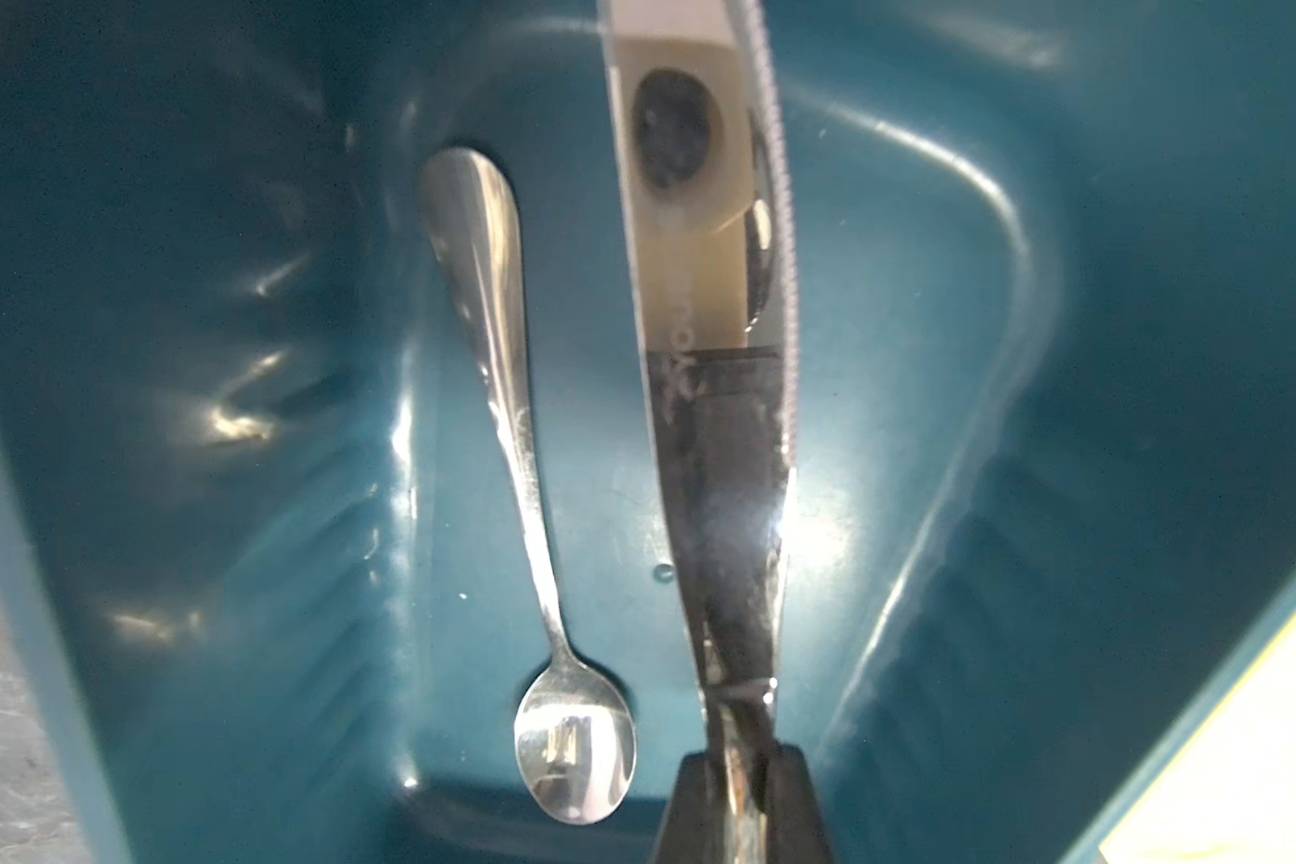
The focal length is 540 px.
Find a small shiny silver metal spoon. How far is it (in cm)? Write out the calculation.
Pixel: (523, 468)
Edges: (476, 152), (588, 824)
Span in the image = √((588 - 476)² + (824 - 152)²) = 681 px
Actual span ≈ 17.0 cm
Depth = focal length · actual span / span in the image = 540 · 17.0 / 681 = 13.5 cm
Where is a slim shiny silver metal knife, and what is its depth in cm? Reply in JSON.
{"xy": [724, 502], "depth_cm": 6.5}
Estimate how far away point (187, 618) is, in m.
0.09
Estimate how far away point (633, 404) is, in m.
0.13
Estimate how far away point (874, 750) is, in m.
0.16
